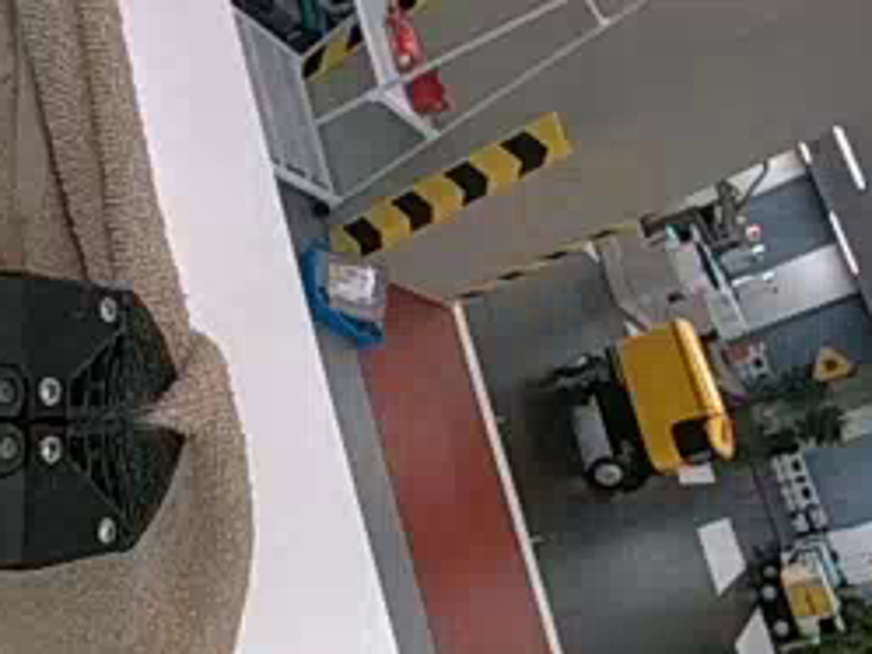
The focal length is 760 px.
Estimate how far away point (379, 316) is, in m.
2.255
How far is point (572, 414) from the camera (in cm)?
426.5
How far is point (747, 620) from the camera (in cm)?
686.6
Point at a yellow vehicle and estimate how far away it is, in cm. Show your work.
Location: (653, 424)
Endpoints: (620, 345), (666, 473)
Size in pixels = sqrt((666 - 620)^2 + (473 - 345)^2) = 136 px
Actual size: about 71.9 cm
Distance from the camera = focal length * actual size / size in pixels = 760 * 71.9 / 136 = 401.8 cm
